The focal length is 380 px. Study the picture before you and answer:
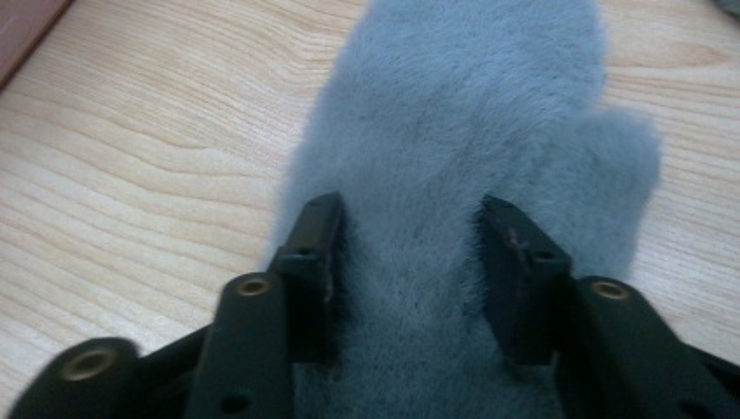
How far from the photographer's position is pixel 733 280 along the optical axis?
105 millimetres

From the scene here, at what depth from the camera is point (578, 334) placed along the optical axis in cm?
6.2

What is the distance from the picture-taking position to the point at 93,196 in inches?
5.34

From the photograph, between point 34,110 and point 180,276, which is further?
point 34,110

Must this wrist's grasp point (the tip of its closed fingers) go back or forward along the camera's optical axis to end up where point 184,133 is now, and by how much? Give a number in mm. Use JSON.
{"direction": "forward", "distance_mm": 30}

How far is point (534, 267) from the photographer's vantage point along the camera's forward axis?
69 mm

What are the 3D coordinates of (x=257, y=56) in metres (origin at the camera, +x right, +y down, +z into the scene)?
(-0.045, -0.061, 0.152)

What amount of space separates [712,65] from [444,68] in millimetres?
96

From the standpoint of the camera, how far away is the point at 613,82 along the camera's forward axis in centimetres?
12.9

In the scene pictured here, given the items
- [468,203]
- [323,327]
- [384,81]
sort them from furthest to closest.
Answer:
[384,81] → [468,203] → [323,327]

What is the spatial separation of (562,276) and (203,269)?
103 millimetres

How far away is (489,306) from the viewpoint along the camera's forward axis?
87 millimetres

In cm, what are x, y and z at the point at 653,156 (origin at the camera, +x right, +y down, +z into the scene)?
(8.2, -1.5, 10.9)

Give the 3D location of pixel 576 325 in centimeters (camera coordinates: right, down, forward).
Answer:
(3.4, 1.9, 6.2)

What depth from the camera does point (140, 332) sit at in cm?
11.6

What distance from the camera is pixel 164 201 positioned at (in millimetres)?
132

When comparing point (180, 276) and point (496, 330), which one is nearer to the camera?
point (496, 330)

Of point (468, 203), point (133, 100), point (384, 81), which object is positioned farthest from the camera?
point (133, 100)

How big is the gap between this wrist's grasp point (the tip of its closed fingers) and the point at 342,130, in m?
0.04

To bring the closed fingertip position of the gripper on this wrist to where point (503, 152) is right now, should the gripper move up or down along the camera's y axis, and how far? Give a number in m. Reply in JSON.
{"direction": "up", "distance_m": 0.022}

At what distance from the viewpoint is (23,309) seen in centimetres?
12.2

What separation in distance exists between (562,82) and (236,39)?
125 millimetres

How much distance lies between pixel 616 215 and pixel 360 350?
71mm

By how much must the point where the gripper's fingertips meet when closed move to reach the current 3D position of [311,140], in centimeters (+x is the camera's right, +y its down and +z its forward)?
(-2.7, -2.9, 1.0)

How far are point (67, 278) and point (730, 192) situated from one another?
0.21m
